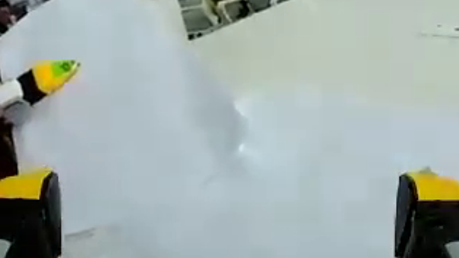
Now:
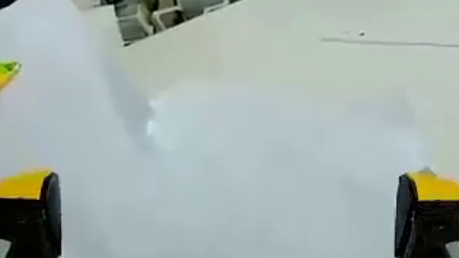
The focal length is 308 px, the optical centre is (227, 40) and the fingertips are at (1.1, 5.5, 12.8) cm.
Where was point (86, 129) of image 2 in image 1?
[156, 140]
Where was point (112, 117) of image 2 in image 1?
[183, 121]
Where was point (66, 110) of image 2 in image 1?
[131, 117]
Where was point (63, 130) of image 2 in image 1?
[127, 141]
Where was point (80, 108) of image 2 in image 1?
[149, 115]
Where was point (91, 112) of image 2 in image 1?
[161, 121]
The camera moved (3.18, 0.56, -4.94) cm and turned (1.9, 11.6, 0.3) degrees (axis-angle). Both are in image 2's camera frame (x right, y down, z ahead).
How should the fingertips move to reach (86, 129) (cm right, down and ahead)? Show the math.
Same point in image 1: (156, 140)
Lens distortion: too large to triangulate
Estimated depth ≈ 29.3 cm
Right of the camera ≈ -15.0 cm
Down from the camera ≈ 9.4 cm
From the fingertips = (right, down, depth) - fingertips = (-15.0, 9.4, 29.3) - (1.1, 5.5, 12.8) = (-16.1, 3.9, 16.5) cm
If I closed now, would that point be between the fingertips? no
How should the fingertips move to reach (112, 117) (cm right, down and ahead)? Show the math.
Same point in image 1: (183, 121)
Lens distortion: too large to triangulate
Estimated depth ≈ 30.6 cm
Right of the camera ≈ -12.3 cm
Down from the camera ≈ 8.2 cm
From the fingertips = (right, down, depth) - fingertips = (-12.3, 8.2, 30.6) - (1.1, 5.5, 12.8) = (-13.4, 2.7, 17.8) cm
If I closed now, would that point be between the fingertips? no
